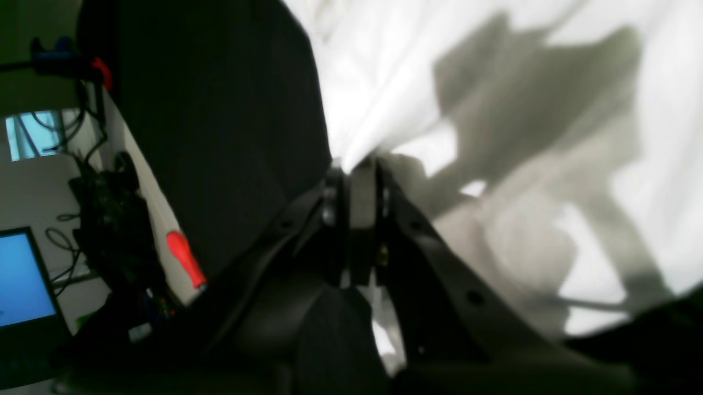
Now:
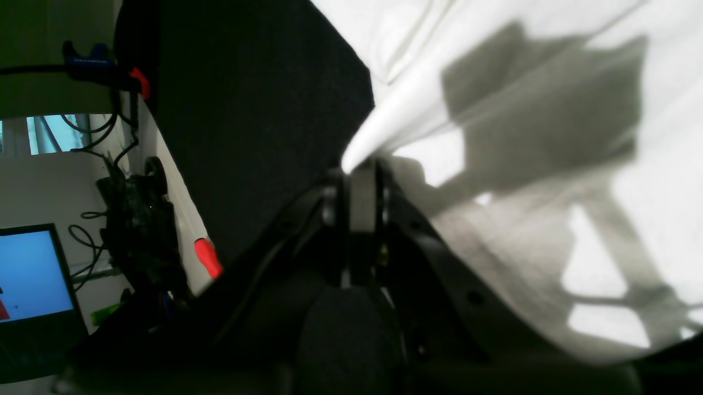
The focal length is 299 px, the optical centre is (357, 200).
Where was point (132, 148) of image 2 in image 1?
[102, 144]
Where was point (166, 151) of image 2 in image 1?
[134, 145]
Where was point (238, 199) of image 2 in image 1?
[203, 186]
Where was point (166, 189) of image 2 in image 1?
[137, 185]
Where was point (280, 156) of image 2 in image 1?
[237, 135]
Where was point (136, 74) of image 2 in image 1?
[98, 64]
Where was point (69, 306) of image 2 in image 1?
[51, 311]
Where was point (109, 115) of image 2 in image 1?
[77, 112]
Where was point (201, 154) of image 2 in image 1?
[166, 143]
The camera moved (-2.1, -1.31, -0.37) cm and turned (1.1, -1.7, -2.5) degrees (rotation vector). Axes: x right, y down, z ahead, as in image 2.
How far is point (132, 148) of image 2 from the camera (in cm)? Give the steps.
Same point in image 1: (102, 144)
Lens distortion: small
Without the rotation = (102, 144) rotated by (-1.1, 1.7, 2.5) degrees = (120, 141)
Parallax in x = 120 - 132 = -12 px
Pixels from centre = 120 - 357 = -237 px
Depth = (focal length · move right - pixels from centre · move ahead) / parallax = (299 · (-2.1) - (-237) · (-0.37)) / (-12) = (-627.9 - 87.69) / (-12) = -715.59 / (-12) = 59.6 cm
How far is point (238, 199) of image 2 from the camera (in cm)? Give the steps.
Same point in image 1: (203, 186)
Lens distortion: small
Without the rotation = (203, 186) rotated by (-1.1, 1.7, 2.5) degrees = (215, 186)
Parallax in x = 215 - 238 = -23 px
Pixels from centre = 215 - 357 = -142 px
Depth = (focal length · move right - pixels from centre · move ahead) / parallax = (299 · (-2.1) - (-142) · (-0.37)) / (-23) = (-627.9 - 52.54) / (-23) = -680.44 / (-23) = 29.6 cm
